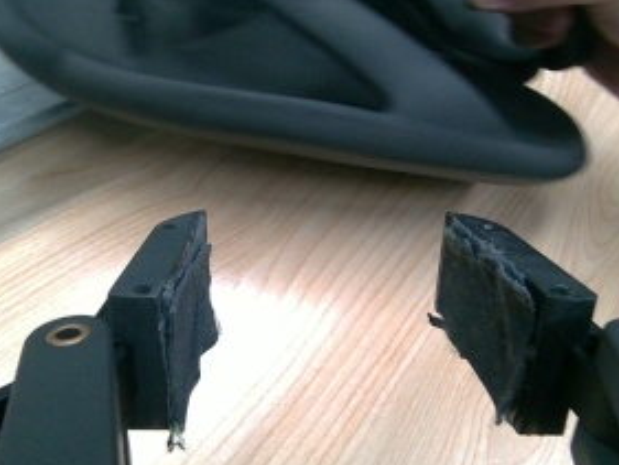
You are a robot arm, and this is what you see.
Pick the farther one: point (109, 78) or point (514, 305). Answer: point (109, 78)
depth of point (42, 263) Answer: 18.2 cm
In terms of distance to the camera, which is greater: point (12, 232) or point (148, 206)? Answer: point (148, 206)
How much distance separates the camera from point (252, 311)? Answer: 20.0 cm
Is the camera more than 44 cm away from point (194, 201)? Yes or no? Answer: no
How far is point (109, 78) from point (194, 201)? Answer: 6.4 cm
